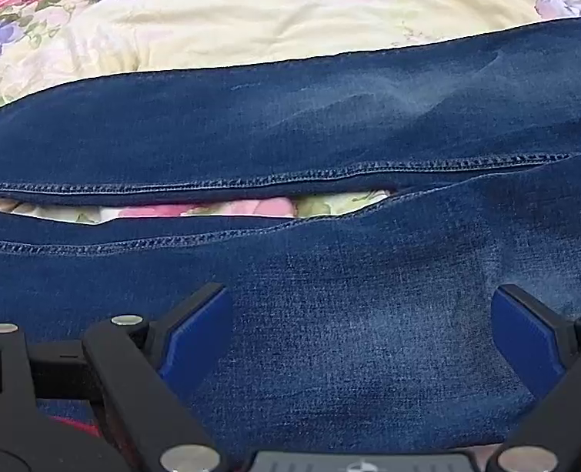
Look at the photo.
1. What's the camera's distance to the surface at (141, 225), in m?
0.406 m.
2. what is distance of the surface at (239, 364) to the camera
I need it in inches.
12.5 in.
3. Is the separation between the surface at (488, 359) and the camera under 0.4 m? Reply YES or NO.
YES.
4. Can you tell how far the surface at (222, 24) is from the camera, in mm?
615 mm.
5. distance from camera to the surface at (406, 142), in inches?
16.9 in.
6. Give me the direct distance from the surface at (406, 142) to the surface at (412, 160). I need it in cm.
2.1 cm.
